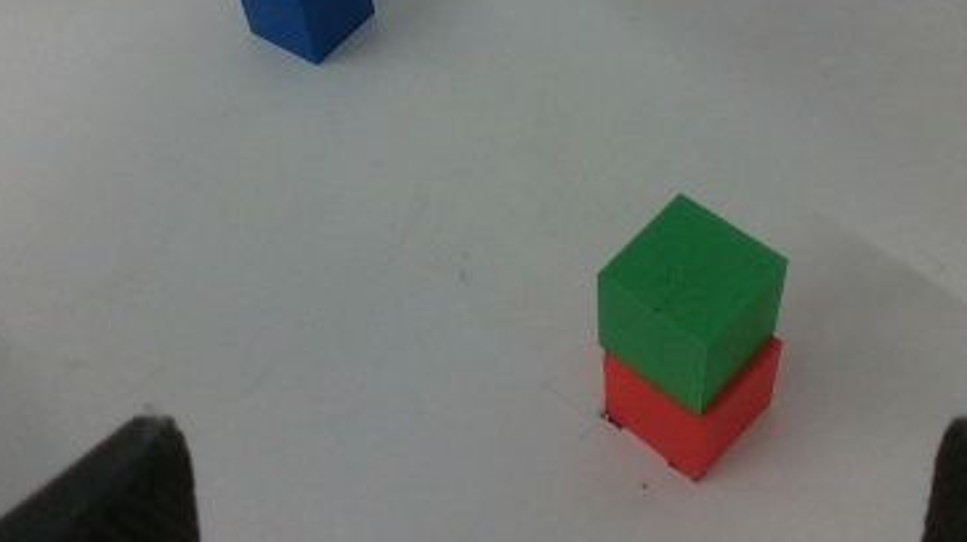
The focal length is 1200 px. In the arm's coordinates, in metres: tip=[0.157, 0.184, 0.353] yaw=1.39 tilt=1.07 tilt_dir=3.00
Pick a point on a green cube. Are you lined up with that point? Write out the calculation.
Green cube: pixel (694, 290)
Where the gripper would land, going straight down: below the picture
Error right in the picture ≈ 0.049 m
Error up in the picture ≈ 0.196 m
Picture right, in the arm's axes = (cos(yaw), sin(yaw)) = (cos(1.39), sin(1.39)) = (0.180, 0.984)
Picture up, in the arm's axes = (-sin(yaw), cos(yaw)) = (-0.984, 0.180)
Move = error right · picture right + error up · picture up = 0.049 · (0.180, 0.984) + 0.196 · (-0.984, 0.180) = (-0.184, 0.083) m
New position = tip + move = (0.157, 0.184) + (-0.184, 0.083) = (-0.027, 0.267) m
Distance to move = √((-0.184)² + 0.083²) = 0.202 m
Lined up (within 0.02 m)? 0.202 ≥ 0.02, so no
